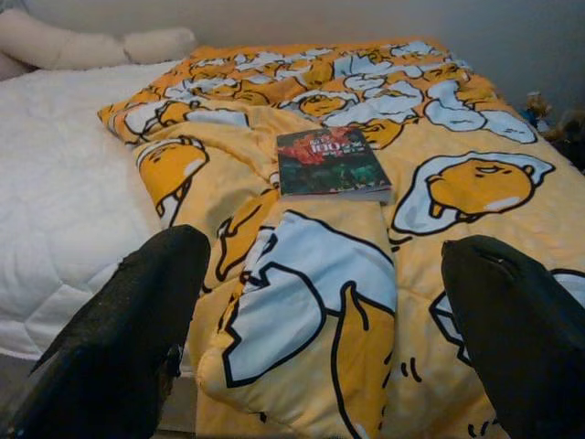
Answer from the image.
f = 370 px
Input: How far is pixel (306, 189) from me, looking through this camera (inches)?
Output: 18.9 inches
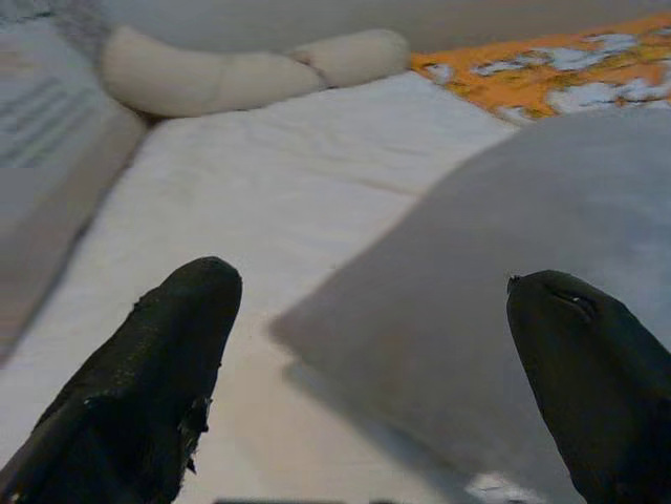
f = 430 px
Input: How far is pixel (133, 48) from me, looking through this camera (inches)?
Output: 37.5 inches
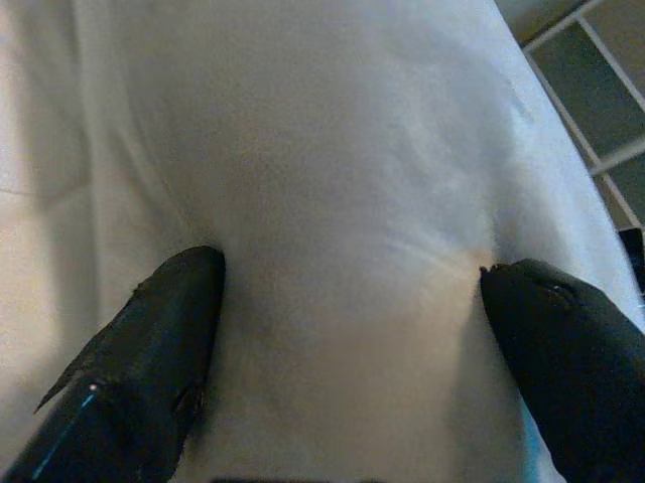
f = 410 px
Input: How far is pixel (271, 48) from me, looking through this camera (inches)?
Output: 3.5 inches
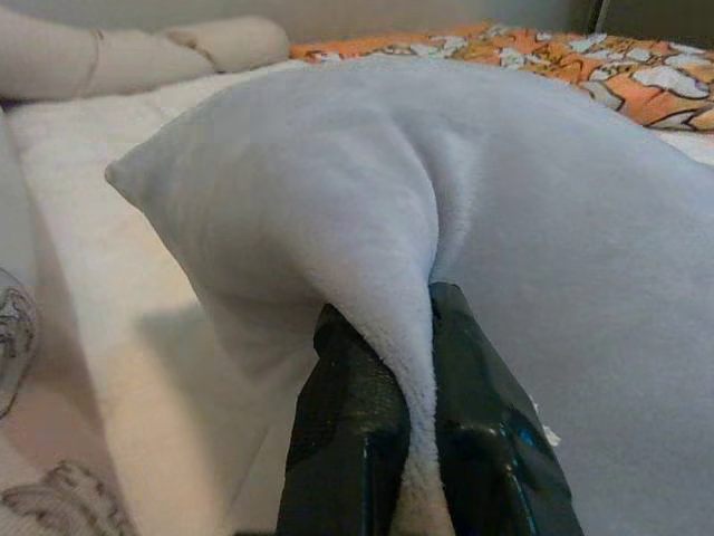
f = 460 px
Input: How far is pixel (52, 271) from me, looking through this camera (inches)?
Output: 18.2 inches
